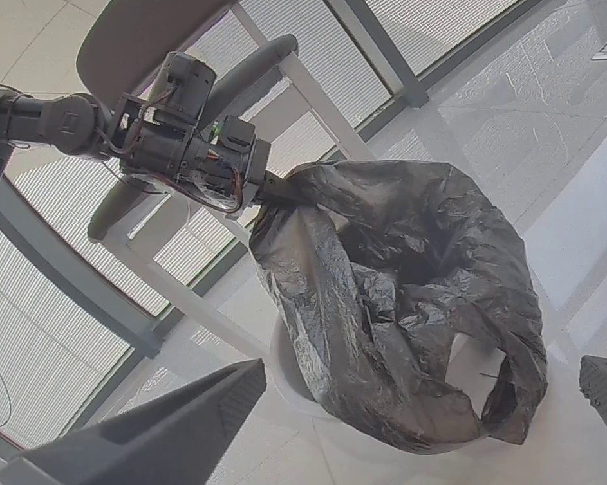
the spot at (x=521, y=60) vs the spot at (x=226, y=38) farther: spot at (x=226, y=38)
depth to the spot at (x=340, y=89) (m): 1.248
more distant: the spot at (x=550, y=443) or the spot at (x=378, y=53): spot at (x=378, y=53)
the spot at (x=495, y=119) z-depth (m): 0.723
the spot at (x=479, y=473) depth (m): 0.297
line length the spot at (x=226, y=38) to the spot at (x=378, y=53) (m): 0.574
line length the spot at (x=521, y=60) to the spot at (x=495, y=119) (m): 0.370
